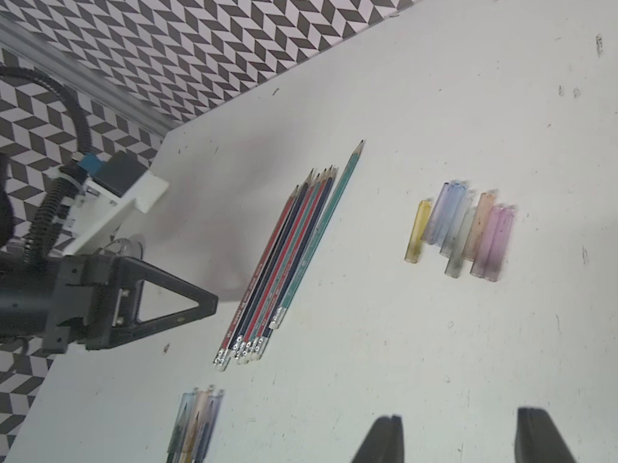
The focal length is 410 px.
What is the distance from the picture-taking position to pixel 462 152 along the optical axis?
304 mm

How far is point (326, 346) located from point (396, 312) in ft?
0.225

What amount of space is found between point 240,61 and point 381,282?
48.5 centimetres

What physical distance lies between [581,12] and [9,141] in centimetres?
82.5

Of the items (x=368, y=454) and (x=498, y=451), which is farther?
(x=498, y=451)

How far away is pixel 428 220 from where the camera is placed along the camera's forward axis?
0.987 feet

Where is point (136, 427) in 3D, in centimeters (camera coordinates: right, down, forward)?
(-15.8, 18.0, 48.4)

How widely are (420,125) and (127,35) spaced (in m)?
0.542

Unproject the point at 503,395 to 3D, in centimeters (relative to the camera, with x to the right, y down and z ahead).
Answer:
(10.7, 8.7, 20.9)

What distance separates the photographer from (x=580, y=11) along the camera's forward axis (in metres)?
0.270

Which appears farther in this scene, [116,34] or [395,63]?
[116,34]

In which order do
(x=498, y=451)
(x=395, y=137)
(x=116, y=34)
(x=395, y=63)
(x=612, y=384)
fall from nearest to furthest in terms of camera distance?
(x=612, y=384), (x=498, y=451), (x=395, y=137), (x=395, y=63), (x=116, y=34)

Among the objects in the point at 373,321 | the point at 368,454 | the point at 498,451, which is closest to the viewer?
the point at 368,454

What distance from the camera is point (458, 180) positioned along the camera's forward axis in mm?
296

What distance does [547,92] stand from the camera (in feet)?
0.870

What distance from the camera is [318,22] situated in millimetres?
556

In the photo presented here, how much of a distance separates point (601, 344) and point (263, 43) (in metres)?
0.582

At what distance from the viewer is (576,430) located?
17.5 centimetres

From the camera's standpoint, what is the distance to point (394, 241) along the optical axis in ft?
1.053

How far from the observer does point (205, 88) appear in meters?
0.763

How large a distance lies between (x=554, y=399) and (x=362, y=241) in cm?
19.5

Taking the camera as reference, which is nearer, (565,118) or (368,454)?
(368,454)

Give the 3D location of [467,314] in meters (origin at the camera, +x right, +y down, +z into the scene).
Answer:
(0.101, 0.051, 0.245)
